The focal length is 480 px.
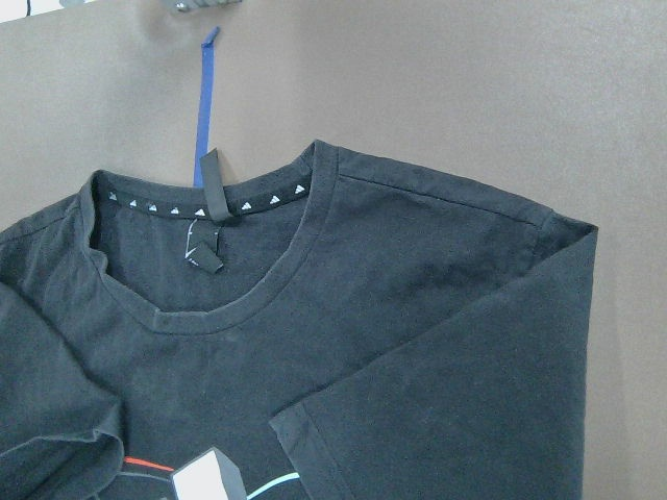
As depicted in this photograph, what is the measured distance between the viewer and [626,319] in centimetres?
25.2

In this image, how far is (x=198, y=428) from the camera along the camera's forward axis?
321 millimetres

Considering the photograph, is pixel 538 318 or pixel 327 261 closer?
pixel 538 318

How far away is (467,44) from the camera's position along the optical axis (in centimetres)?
29.8

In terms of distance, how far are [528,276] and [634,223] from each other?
0.061m

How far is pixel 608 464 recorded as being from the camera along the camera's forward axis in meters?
0.244

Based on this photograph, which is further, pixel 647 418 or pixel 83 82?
pixel 83 82

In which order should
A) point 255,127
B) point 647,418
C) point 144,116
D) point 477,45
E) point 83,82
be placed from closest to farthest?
point 647,418 → point 477,45 → point 255,127 → point 144,116 → point 83,82

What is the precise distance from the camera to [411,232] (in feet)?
0.954

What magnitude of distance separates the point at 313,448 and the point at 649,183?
24.1cm

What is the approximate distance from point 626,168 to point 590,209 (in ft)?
0.095

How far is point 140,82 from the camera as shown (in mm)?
379

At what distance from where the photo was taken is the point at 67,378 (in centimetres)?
36.0

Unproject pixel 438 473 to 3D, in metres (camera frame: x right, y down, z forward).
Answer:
(0.057, 0.124, 0.266)

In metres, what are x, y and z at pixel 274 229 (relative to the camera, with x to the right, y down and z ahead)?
(-0.040, -0.013, 0.321)

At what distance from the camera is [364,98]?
0.316 meters

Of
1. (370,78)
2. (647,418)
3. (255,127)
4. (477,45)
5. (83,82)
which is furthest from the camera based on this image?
(83,82)

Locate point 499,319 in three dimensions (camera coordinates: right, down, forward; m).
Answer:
(0.091, 0.039, 0.266)

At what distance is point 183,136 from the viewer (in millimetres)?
359

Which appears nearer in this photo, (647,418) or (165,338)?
(647,418)

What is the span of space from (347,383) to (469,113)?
18.0cm

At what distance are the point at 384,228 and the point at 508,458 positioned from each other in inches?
5.67

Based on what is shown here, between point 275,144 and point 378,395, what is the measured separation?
0.179 m
